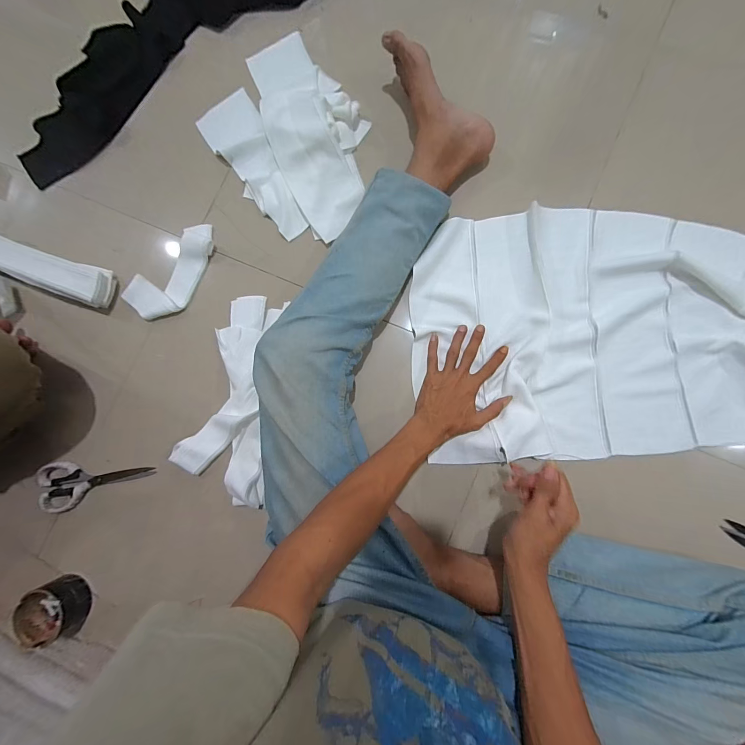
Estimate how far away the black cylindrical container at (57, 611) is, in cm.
51.2
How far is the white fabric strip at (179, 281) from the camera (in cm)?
55.8
